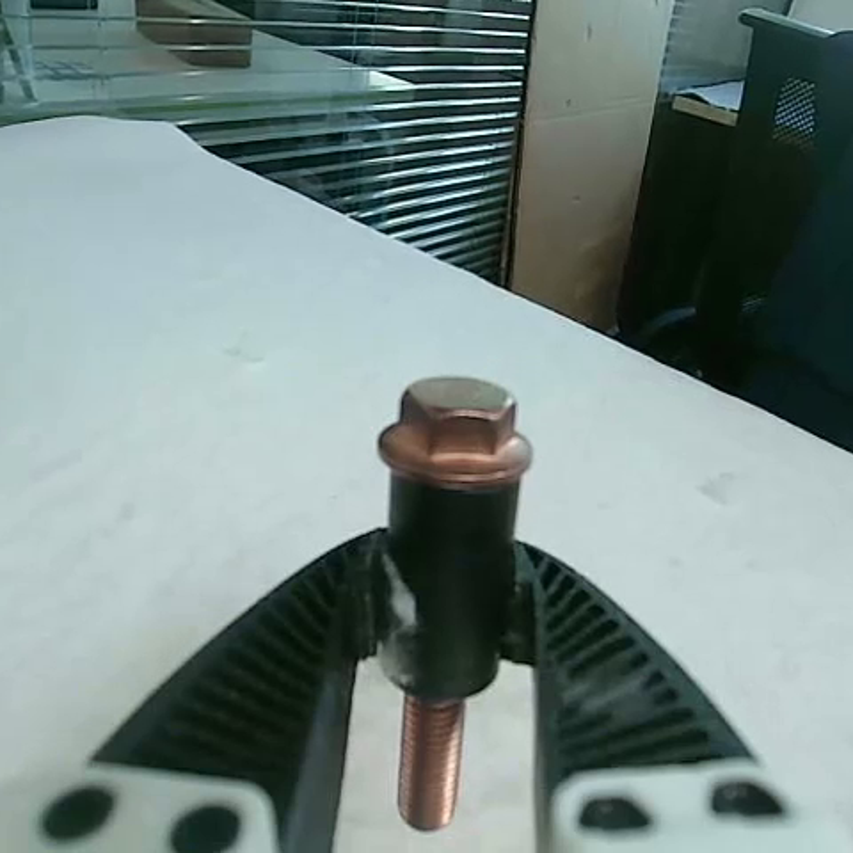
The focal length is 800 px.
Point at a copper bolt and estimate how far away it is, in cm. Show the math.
Position in the image: (429, 741)
Endpoints: (401, 762), (460, 766)
Size in pixels = sqrt((460 - 401)^2 + (766 - 762)^2) = 59 px
Real size ≈ 1.0 cm
Depth = focal length * real size / size in pixels = 800 * 1.0 / 59 = 13.6 cm
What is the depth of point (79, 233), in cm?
50.4
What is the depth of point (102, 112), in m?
0.81
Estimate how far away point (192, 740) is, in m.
0.09
